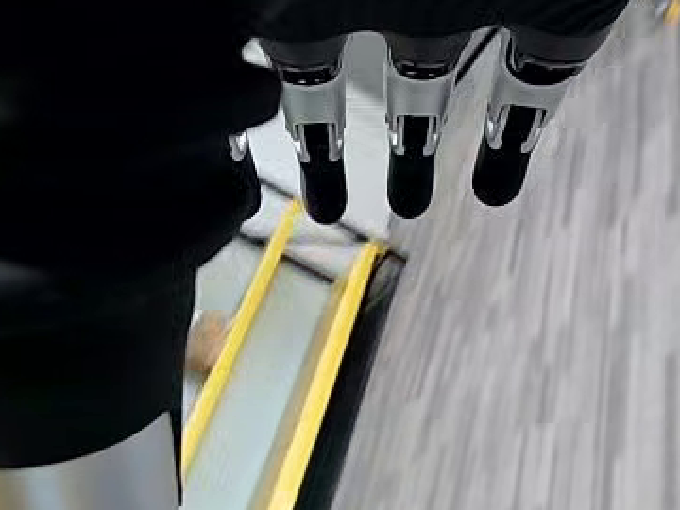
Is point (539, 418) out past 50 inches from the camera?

no

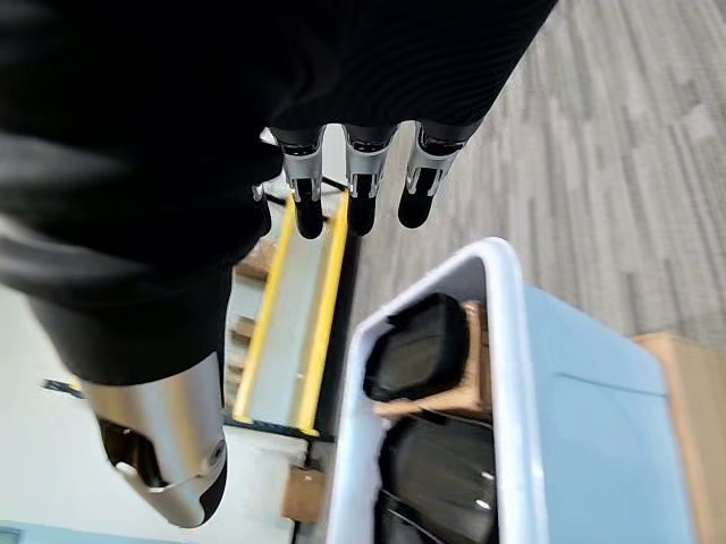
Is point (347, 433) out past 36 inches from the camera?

no

